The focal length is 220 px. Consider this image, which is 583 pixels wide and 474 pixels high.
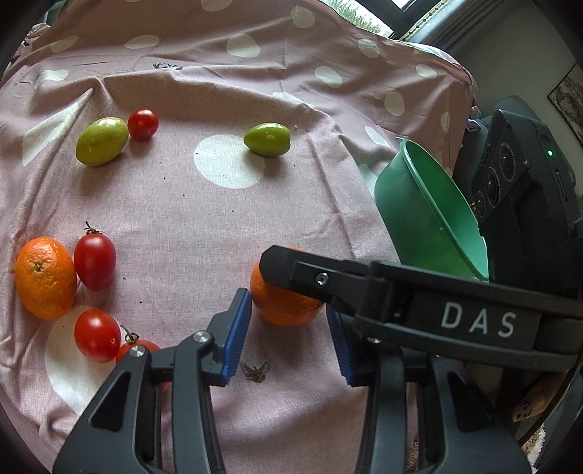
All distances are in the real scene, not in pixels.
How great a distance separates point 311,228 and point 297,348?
0.317 ft

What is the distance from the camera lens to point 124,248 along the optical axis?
0.110 meters

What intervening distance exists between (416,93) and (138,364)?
28.19 inches

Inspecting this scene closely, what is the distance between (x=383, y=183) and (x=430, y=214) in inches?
2.96

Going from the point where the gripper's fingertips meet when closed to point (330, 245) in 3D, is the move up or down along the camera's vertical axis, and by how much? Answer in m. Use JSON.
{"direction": "up", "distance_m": 0.029}

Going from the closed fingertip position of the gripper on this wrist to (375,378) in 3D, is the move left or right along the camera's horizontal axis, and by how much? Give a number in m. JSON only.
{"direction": "right", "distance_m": 0.026}

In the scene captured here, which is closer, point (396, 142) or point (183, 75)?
point (183, 75)

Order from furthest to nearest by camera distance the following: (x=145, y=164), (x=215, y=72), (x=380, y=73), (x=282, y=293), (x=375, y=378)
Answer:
(x=380, y=73) → (x=215, y=72) → (x=145, y=164) → (x=282, y=293) → (x=375, y=378)

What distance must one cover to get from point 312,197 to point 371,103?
16.56 inches

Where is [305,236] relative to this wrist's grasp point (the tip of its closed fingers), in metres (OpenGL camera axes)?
(0.011, 0.037, -0.052)

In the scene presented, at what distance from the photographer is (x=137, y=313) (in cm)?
9.9

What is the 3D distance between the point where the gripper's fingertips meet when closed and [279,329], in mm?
25

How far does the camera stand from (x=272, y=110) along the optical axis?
0.724ft

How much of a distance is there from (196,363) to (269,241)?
0.113m

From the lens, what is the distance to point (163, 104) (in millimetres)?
163

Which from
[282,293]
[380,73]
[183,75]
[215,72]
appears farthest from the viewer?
[380,73]

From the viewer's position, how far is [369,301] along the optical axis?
0.160 ft

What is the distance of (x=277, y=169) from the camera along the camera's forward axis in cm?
20.8

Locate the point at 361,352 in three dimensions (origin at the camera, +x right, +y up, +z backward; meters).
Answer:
(0.025, -0.040, -0.070)

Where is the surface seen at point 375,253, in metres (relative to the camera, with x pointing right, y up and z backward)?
(0.069, -0.012, -0.177)

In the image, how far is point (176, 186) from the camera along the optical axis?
0.489 ft

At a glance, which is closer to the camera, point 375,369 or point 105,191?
point 375,369

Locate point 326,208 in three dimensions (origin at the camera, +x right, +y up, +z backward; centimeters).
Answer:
(3.1, 2.7, -19.8)

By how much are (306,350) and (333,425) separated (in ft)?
0.181

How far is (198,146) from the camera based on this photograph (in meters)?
0.177

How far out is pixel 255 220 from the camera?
16.9 centimetres

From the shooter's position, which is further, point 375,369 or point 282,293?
point 282,293
